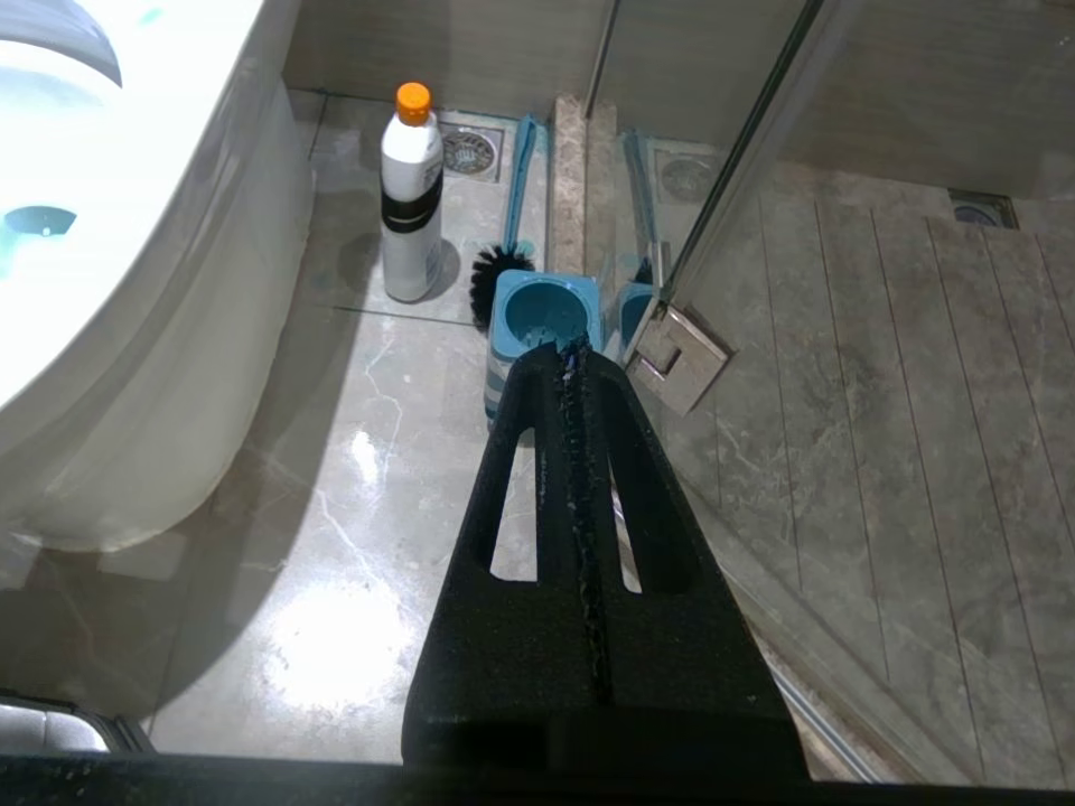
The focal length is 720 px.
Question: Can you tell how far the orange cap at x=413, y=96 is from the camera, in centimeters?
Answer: Roughly 67.0 cm.

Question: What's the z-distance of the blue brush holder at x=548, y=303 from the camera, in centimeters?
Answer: Its depth is about 71.9 cm.

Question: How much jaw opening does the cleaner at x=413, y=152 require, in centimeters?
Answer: roughly 6.2 cm

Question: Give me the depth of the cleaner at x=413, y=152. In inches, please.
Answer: Somewhere near 27.3 in.

